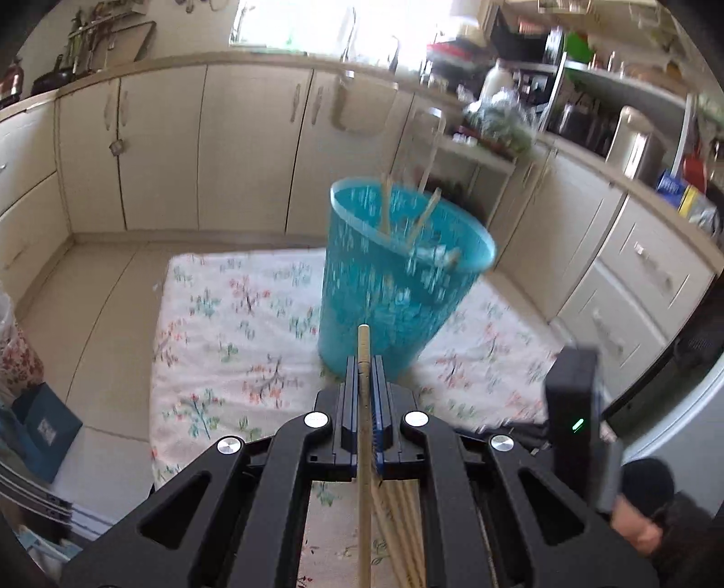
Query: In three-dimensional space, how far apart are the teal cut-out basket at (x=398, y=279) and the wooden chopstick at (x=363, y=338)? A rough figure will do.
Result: ~2 in
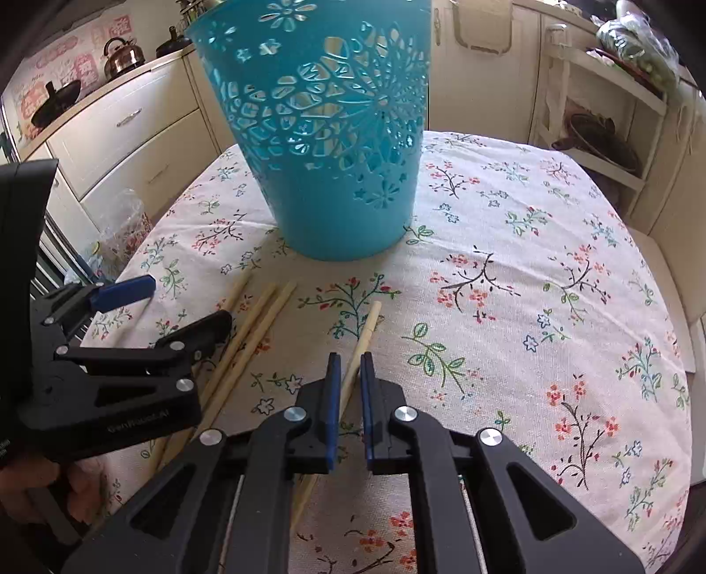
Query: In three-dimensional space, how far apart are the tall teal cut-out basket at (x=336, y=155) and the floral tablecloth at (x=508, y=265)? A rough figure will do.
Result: ~5 in
